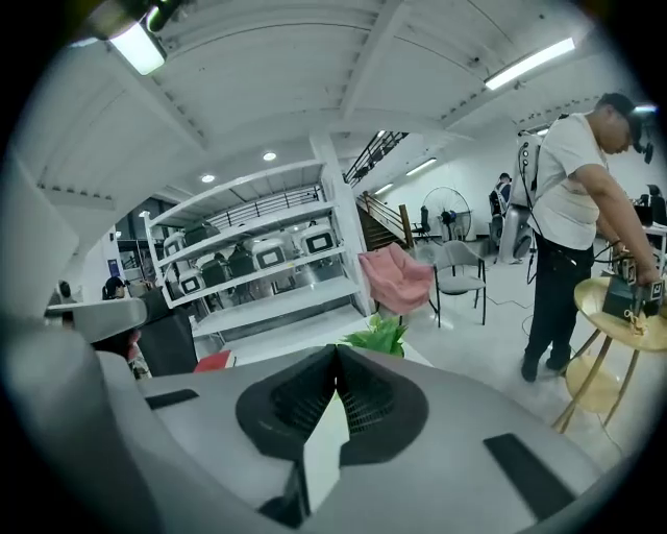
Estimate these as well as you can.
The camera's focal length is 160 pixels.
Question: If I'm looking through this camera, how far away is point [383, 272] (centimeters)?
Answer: 187.5 centimeters

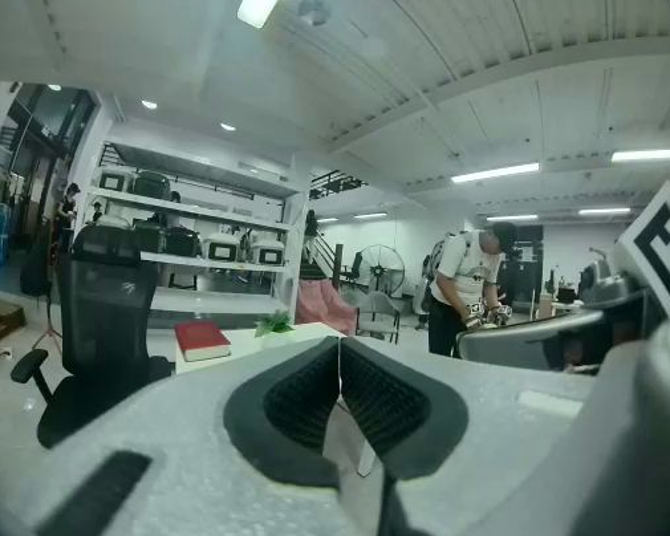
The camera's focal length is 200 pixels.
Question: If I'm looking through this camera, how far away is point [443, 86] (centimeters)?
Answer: 129.1 centimeters

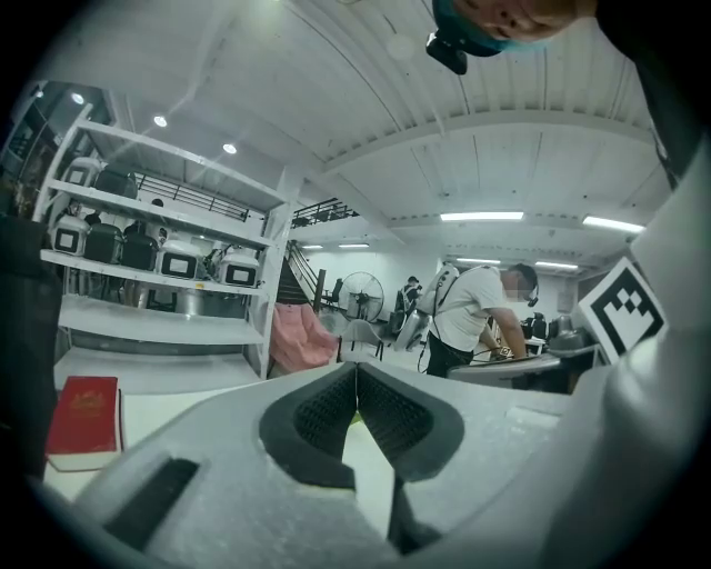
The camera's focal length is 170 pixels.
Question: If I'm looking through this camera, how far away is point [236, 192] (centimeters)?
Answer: 128.0 centimeters

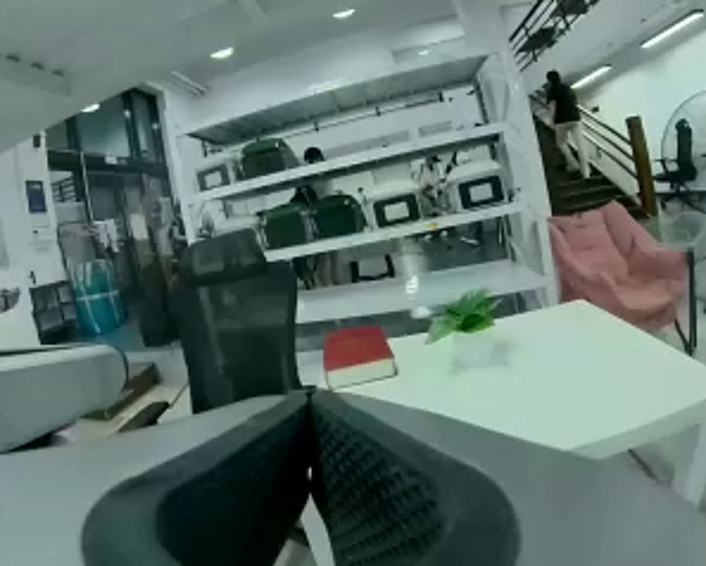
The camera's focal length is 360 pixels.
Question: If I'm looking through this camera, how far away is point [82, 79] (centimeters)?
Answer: 230.3 centimeters

